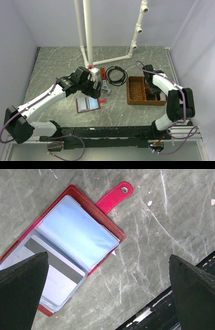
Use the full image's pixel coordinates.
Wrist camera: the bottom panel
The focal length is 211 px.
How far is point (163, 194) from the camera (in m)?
0.31
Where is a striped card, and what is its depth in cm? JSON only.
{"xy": [58, 278], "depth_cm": 27.2}
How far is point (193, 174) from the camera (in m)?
0.31
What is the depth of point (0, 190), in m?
0.25
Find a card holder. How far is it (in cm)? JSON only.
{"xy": [78, 229], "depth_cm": 27.2}
